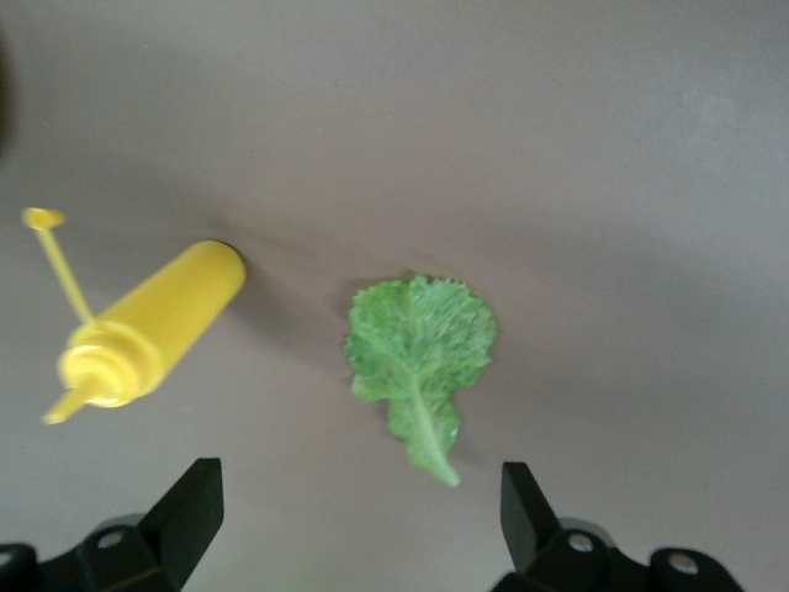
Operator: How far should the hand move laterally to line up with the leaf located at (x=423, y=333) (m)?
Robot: right 0.032 m
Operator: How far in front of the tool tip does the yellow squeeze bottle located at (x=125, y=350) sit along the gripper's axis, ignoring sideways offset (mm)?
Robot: 77 mm
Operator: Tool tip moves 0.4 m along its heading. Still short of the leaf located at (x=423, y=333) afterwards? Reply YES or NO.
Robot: NO
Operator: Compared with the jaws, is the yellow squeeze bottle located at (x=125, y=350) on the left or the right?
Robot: left
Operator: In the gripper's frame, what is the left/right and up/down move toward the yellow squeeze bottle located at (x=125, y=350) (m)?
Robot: left 0.124 m, up 0.025 m
